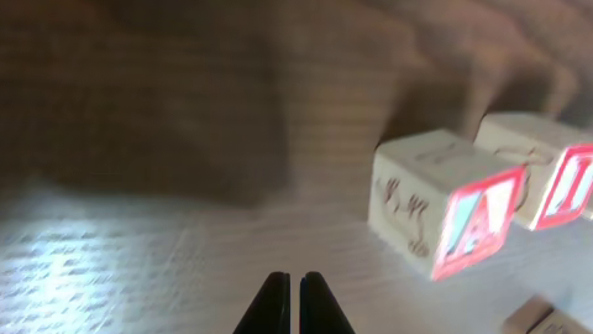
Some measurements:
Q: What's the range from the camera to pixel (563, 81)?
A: 15.9 cm.
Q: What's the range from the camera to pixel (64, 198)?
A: 8.5 cm.
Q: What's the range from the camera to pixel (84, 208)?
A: 8.8 cm.
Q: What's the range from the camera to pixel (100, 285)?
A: 9.8 cm.
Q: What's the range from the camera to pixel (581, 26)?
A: 14.9 cm.
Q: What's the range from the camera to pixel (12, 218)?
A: 8.2 cm.
